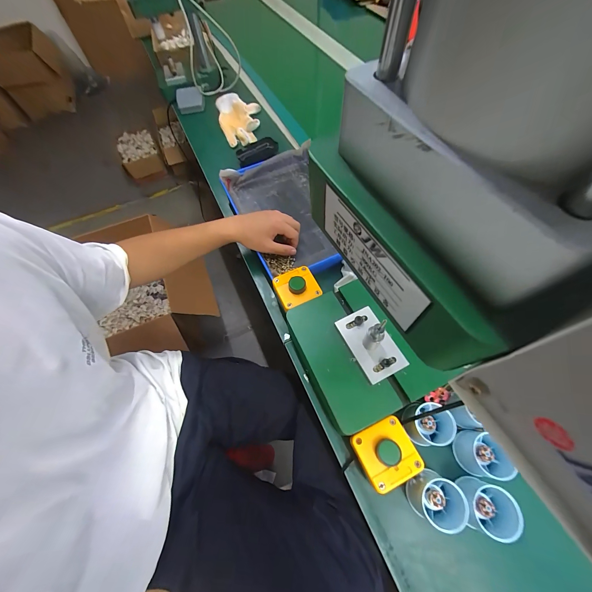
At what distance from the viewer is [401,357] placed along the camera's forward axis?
35.7 cm

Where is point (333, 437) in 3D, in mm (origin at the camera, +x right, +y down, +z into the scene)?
(54, 207, 381)

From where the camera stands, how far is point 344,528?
1.157ft

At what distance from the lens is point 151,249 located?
18.77 inches

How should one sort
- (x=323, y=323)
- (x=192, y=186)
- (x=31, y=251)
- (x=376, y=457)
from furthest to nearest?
(x=192, y=186) > (x=323, y=323) > (x=376, y=457) > (x=31, y=251)

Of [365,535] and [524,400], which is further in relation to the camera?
[365,535]

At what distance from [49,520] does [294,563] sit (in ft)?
0.952

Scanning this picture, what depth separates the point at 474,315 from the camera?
9.1 cm

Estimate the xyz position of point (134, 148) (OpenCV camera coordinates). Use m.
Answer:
(-1.109, -1.012, 1.782)

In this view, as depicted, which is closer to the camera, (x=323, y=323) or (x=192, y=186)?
(x=323, y=323)

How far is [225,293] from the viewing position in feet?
4.316

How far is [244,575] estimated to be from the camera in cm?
35.0

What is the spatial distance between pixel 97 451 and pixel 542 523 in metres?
0.543

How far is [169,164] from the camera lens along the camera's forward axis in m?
1.733

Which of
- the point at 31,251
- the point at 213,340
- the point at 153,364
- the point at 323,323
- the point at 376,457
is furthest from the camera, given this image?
the point at 213,340

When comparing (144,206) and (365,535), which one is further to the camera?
(144,206)

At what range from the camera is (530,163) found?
0.233 ft

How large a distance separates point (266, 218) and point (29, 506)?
0.445 m

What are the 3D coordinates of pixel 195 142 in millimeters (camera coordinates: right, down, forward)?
(-341, -518, 880)

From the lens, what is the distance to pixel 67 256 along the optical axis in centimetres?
31.4

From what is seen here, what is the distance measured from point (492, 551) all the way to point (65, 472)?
1.576ft

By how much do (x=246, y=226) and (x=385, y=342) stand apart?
1.018 ft

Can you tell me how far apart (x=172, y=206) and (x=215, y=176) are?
1085mm
